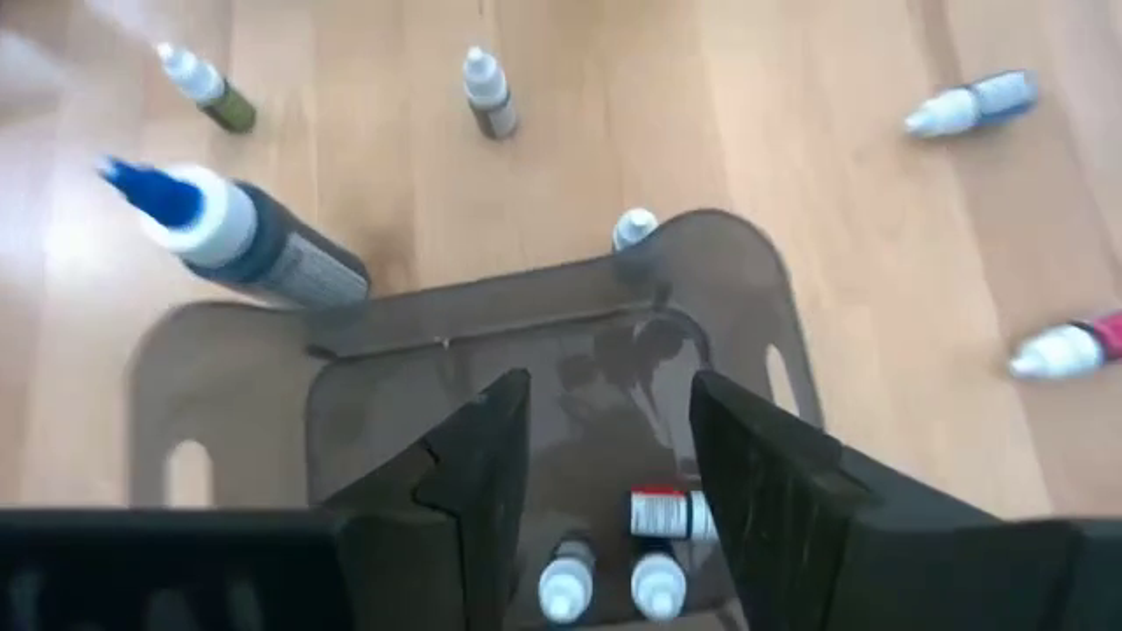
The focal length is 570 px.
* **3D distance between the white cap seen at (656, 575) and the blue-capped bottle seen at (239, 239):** 16.8 cm
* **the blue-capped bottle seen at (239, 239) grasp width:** 3.3 cm
